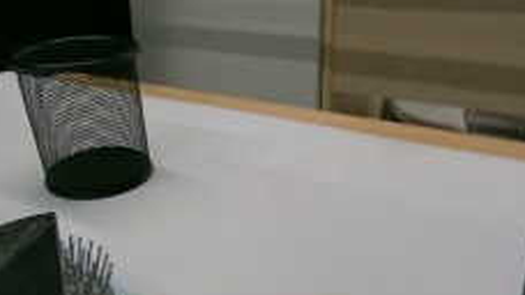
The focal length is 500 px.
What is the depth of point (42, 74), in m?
0.316
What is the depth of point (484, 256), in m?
0.283
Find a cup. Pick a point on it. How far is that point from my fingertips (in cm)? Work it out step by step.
Where the fingertips would meet: pixel (287, 229), depth ≈ 11.2 cm
Cup: pixel (77, 70), depth ≈ 31.7 cm
Ahead = object depth − fingertip depth = 31.7 − 11.2 = 20.5 cm
Right of the fingertips ≈ -11.7 cm
Down from the fingertips ≈ -8.9 cm
Straight-line distance = √(ahead² + right² + down²) = √(20.5² + (-11.7)² + (-8.9)²) = 25.2 cm
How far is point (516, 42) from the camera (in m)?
1.257
